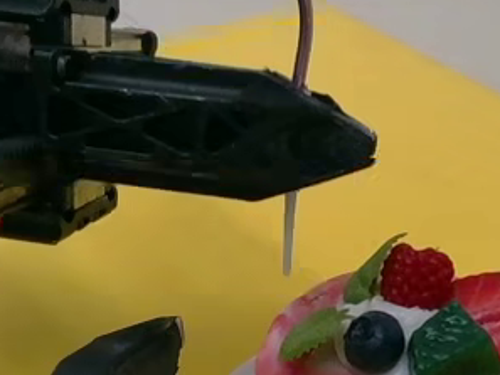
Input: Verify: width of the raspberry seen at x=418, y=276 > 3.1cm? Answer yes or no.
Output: no
